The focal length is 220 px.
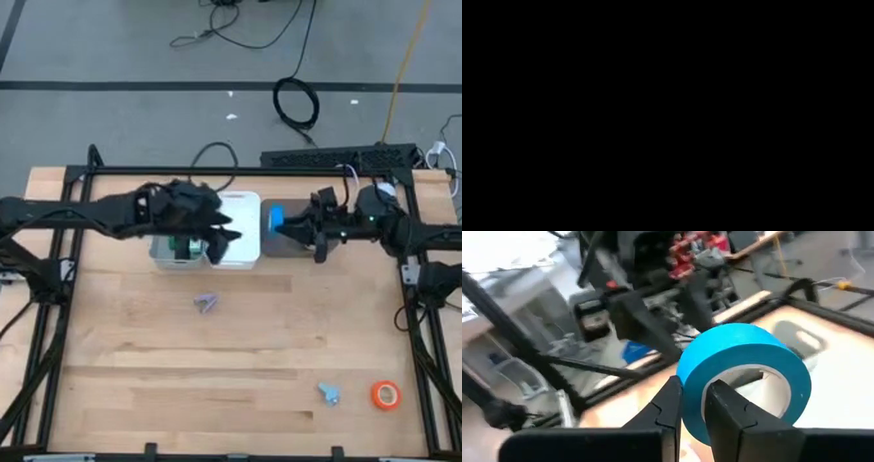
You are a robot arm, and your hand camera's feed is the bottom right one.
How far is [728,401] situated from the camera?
7.4 centimetres

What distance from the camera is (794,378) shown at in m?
0.097

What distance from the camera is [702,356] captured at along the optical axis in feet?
0.306

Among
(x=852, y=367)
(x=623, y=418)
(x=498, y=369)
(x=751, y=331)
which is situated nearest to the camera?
(x=751, y=331)

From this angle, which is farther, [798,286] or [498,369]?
[498,369]

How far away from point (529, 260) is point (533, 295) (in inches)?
24.11

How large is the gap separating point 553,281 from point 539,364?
4002 millimetres

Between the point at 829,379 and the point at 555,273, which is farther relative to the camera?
the point at 555,273

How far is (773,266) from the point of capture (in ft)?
11.196

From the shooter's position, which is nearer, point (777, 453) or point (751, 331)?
point (777, 453)

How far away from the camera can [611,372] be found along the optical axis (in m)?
0.673

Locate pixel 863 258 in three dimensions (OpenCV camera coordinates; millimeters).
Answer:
(2162, -978, 2318)

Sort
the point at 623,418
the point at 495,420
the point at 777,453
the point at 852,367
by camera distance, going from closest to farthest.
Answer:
the point at 777,453 → the point at 852,367 → the point at 623,418 → the point at 495,420

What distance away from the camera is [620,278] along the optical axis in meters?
0.254

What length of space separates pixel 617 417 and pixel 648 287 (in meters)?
0.457

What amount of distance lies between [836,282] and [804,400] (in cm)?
279.6

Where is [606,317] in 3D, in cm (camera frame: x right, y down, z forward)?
(-6.3, -2.9, 21.8)

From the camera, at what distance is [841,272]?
2290 millimetres

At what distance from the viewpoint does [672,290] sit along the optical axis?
0.241 metres

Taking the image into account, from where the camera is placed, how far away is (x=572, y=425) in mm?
642

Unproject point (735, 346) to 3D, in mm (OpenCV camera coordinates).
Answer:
(28, 0, 89)

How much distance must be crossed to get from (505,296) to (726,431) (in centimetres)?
480.0
